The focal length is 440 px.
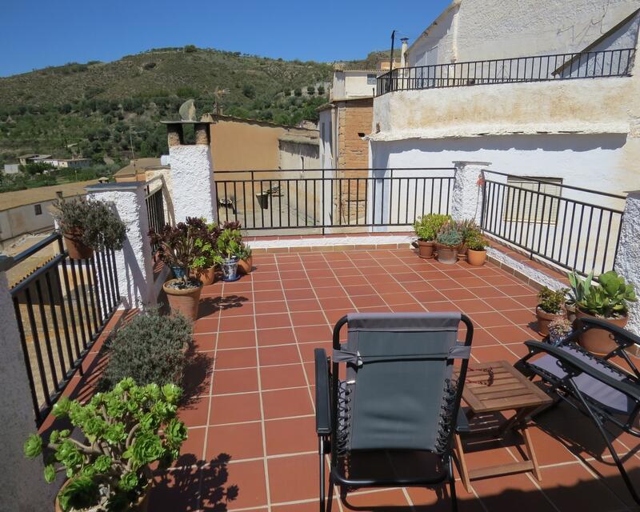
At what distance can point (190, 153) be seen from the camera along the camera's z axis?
5.21 metres

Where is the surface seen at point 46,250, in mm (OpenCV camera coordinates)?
(-9532, -181, 15281)

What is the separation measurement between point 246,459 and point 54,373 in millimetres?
1130

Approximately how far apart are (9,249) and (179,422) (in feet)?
73.6

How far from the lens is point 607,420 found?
2.11 metres

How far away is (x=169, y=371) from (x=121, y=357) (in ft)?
0.93

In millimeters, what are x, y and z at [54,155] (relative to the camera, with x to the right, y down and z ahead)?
(-21282, -8057, 35250)

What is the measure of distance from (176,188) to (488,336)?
152 inches

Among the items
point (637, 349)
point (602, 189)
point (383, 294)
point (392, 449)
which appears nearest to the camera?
point (392, 449)

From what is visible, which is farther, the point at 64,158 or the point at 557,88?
the point at 64,158

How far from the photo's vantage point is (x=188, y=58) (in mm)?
45312

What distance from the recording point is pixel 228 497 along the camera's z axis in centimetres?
204

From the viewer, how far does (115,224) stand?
3.42m

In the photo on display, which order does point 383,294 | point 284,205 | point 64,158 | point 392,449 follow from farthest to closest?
point 64,158, point 284,205, point 383,294, point 392,449

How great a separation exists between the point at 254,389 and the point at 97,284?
1.47 metres

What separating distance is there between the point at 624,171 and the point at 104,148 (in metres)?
35.2

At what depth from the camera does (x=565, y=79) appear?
28.4 feet

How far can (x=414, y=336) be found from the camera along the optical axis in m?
1.66

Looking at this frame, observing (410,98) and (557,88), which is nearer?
(557,88)

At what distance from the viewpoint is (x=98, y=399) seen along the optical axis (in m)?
1.66

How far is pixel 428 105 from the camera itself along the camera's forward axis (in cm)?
1013

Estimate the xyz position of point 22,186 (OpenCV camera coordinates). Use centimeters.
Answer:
(-2004, -467, 2962)

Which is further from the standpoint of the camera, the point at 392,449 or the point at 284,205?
the point at 284,205
